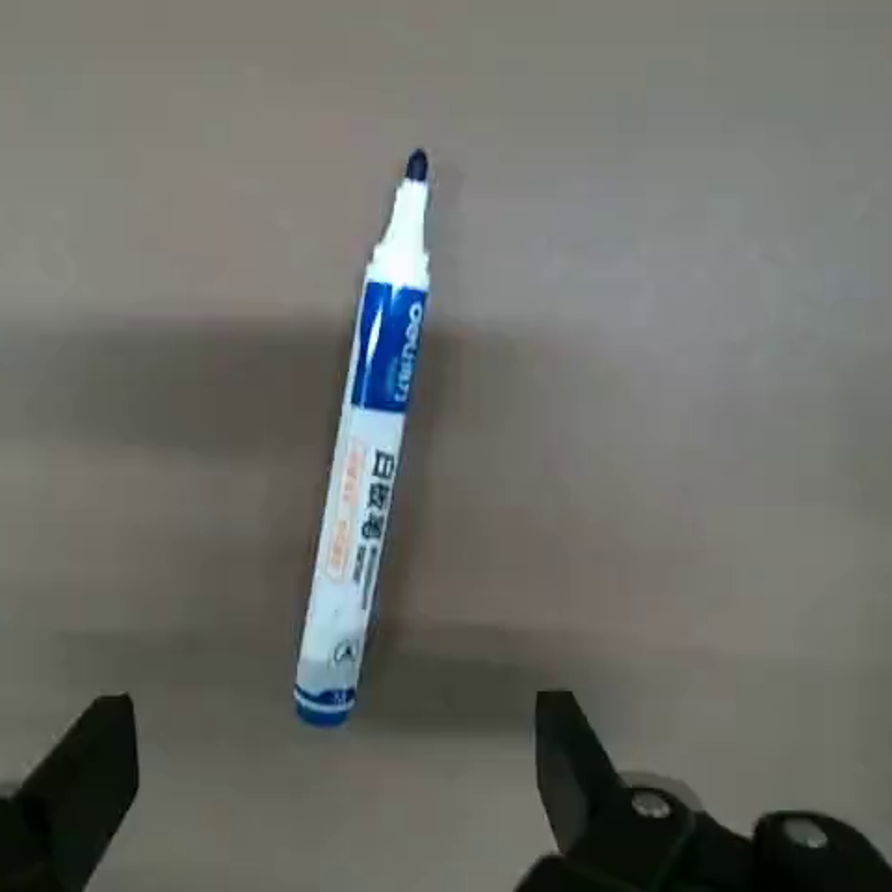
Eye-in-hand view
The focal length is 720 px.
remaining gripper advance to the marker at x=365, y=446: 0.016 metres
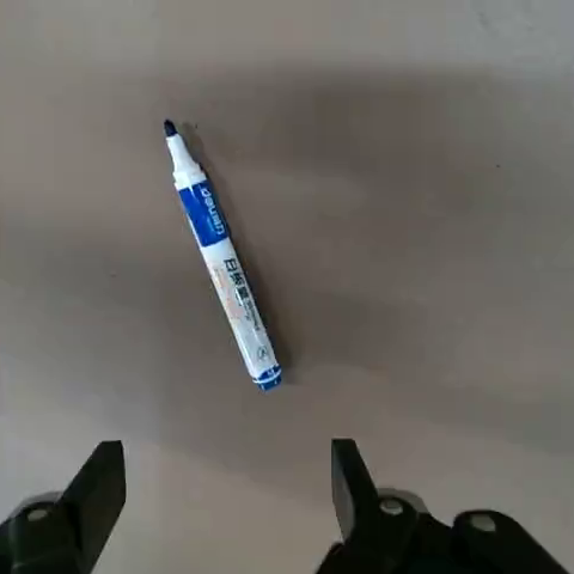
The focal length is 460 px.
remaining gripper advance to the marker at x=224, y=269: 0.064 metres
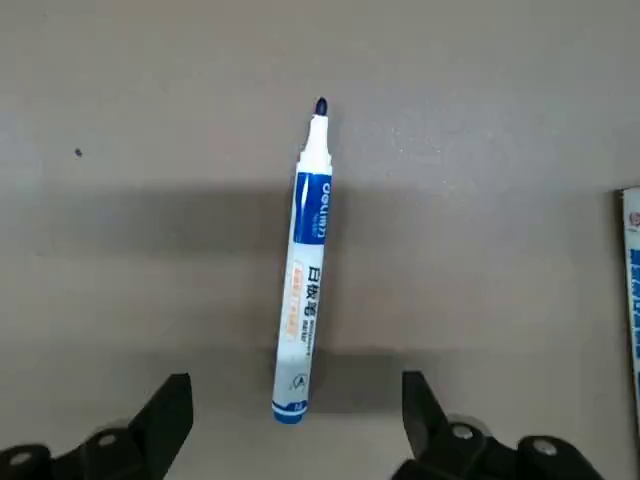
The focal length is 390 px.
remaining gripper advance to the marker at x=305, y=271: 0.008 metres
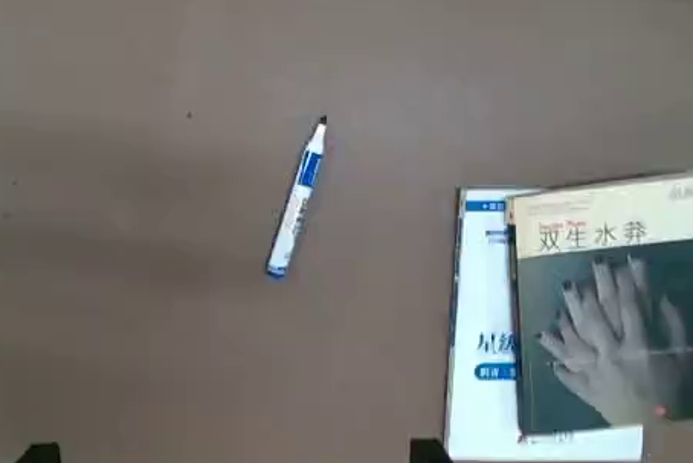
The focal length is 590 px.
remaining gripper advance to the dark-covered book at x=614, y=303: 0.326 metres
